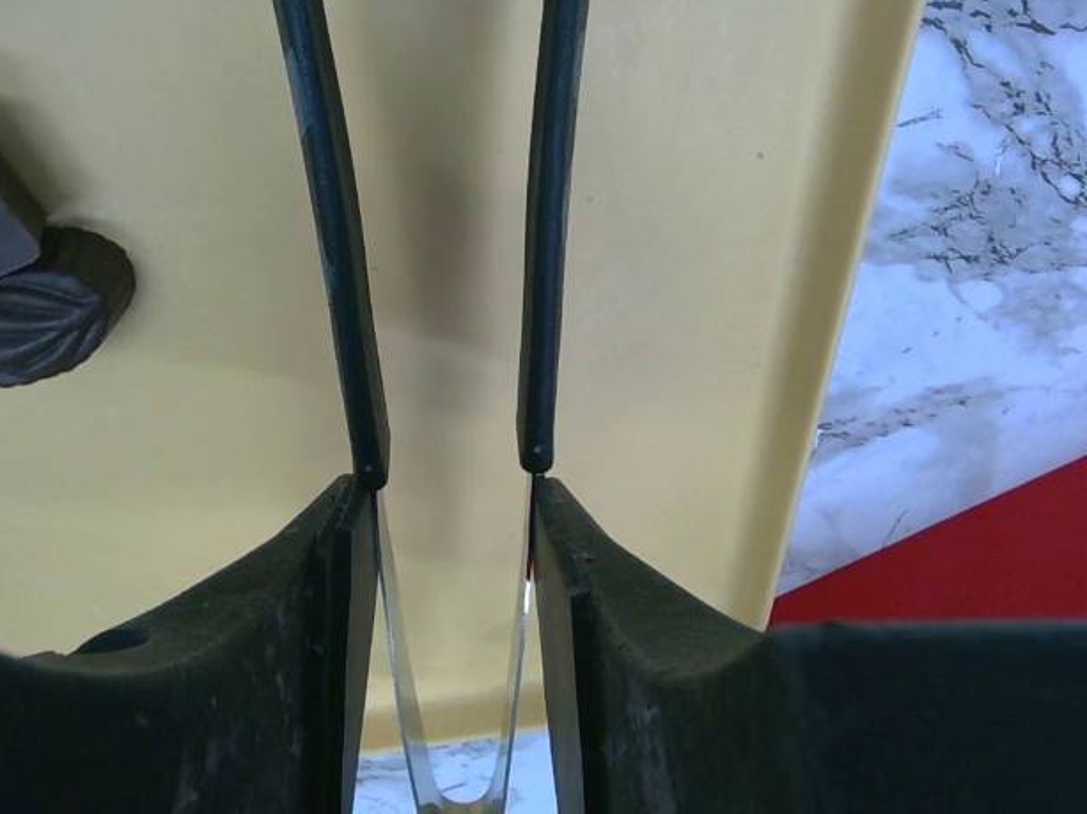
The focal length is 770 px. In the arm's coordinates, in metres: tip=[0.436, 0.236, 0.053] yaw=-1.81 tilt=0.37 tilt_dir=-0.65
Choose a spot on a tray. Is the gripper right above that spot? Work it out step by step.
Tray: at (9, 513)
Going straight down, the gripper lands at: (437, 408)
Offset right in the picture: about -0.099 m
Offset up in the picture: about -0.019 m
Picture right, in the arm's axes = (cos(yaw), sin(yaw)) = (cos(-1.81), sin(-1.81)) = (-0.237, -0.972)
Picture up, in the arm's axes = (-sin(yaw), cos(yaw)) = (0.972, -0.237)
Move = offset right * picture right + offset up * picture up = -0.099 * (-0.237, -0.972) + (-0.019) * (0.972, -0.237) = (0.005, 0.101) m
New position = tip + move = (0.436, 0.236) + (0.005, 0.101) = (0.441, 0.337) m
Length of the move = sqrt(0.005^2 + 0.101^2) = 0.101 m
Lined up (within 0.02 m)? 0.101 >= 0.02, so no
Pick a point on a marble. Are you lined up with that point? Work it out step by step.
Marble: at (1038, 330)
Going straight down, the gripper lands at: (437, 408)
Offset right in the picture: about 0.153 m
Offset up in the picture: about 0.005 m
Picture right, in the arm's axes = (cos(yaw), sin(yaw)) = (cos(-1.81), sin(-1.81)) = (-0.237, -0.972)
Picture up, in the arm's axes = (-sin(yaw), cos(yaw)) = (0.972, -0.237)
Move = offset right * picture right + offset up * picture up = 0.153 * (-0.237, -0.972) + 0.005 * (0.972, -0.237) = (-0.031, -0.150) m
New position = tip + move = (0.436, 0.236) + (-0.031, -0.150) = (0.405, 0.086) m
Length of the move = sqrt((-0.031)^2 + (-0.150)^2) = 0.153 m
Lined up (within 0.02 m)? 0.153 >= 0.02, so no
